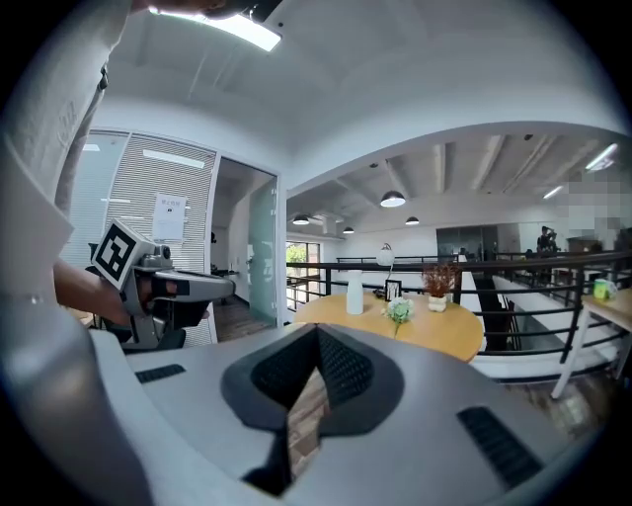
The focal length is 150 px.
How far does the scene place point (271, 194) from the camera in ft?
7.120

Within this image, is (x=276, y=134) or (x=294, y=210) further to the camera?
(x=294, y=210)

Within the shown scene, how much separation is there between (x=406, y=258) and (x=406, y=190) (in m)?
2.634

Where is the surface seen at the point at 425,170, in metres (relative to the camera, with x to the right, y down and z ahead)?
(3.236, -2.437, 3.561)

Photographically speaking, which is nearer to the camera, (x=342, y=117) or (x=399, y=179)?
(x=342, y=117)

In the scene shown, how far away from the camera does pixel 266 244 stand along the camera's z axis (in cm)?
221.1

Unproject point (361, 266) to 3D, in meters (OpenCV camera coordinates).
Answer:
(0.459, 0.150, 1.484)

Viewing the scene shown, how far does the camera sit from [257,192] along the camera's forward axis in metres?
2.500

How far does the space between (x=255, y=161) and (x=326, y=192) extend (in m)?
3.646

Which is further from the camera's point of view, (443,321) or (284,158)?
(284,158)

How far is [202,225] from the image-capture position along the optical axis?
4.426 feet

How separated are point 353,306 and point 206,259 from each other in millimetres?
1525

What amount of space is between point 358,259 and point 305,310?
6.400m

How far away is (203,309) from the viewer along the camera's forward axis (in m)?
0.175

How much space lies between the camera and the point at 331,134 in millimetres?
1718

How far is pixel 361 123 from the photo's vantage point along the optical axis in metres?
1.401

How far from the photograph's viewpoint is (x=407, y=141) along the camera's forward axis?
107.7 cm

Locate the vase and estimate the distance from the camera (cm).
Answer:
(355, 294), 74.4 cm
